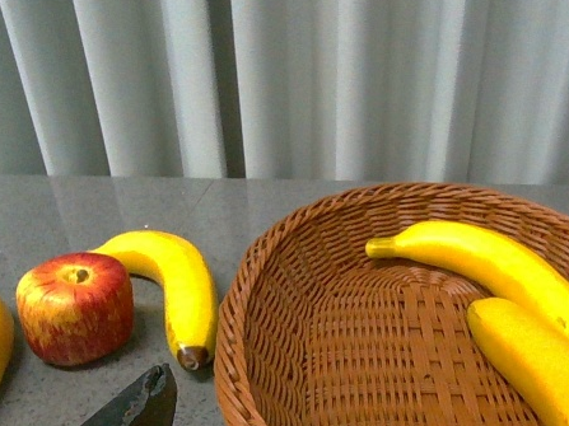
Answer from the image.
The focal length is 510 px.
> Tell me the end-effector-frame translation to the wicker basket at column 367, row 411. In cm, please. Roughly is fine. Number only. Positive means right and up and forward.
2, -15, 13
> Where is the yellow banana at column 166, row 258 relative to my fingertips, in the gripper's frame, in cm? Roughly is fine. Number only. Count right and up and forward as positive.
-13, -12, 26
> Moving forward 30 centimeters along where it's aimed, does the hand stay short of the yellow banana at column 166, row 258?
no
